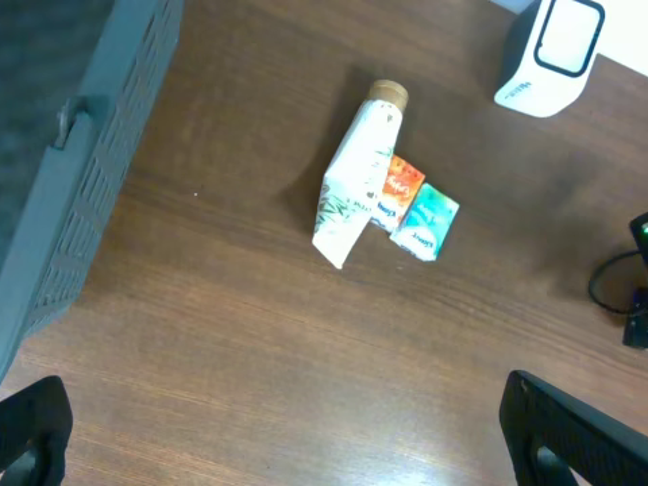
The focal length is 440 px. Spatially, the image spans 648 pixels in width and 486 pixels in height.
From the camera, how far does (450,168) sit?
556mm

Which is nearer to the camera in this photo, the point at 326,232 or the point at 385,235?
the point at 326,232

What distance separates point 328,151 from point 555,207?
31.2 cm

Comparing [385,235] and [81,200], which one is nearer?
[81,200]

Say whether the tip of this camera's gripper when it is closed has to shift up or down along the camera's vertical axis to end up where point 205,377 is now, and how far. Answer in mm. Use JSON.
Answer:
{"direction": "down", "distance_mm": 103}

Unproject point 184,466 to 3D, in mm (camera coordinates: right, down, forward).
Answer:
(-139, 222, 422)

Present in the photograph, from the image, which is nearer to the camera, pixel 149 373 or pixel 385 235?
pixel 149 373

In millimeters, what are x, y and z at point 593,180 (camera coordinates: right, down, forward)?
(361, -85, 617)

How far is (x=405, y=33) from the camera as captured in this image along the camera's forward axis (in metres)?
0.565

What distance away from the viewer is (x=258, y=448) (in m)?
0.445

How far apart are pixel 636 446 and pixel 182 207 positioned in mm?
440

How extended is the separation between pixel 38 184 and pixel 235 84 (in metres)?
0.332

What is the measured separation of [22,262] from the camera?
0.193 m

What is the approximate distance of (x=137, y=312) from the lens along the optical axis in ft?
1.405

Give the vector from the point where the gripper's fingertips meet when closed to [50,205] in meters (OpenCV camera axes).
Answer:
(-0.122, -0.052, 0.105)

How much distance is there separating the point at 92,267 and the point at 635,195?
27.49 inches

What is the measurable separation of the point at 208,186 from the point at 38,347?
0.755ft

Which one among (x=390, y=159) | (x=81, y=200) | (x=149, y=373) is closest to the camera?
(x=81, y=200)

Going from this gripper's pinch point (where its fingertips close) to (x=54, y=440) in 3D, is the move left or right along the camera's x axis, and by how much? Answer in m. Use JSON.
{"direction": "left", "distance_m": 0.047}

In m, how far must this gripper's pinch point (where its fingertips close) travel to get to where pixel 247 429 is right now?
0.390

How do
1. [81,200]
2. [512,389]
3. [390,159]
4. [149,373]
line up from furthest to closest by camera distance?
[390,159]
[149,373]
[81,200]
[512,389]

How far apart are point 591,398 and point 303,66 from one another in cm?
54.1

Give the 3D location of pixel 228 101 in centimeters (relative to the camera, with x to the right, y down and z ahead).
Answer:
(-10.8, -15.9, 48.6)

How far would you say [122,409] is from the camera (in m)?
0.412

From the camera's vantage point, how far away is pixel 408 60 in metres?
0.561

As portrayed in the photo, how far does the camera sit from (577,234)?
0.597 m

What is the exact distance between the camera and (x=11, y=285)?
19.0 cm
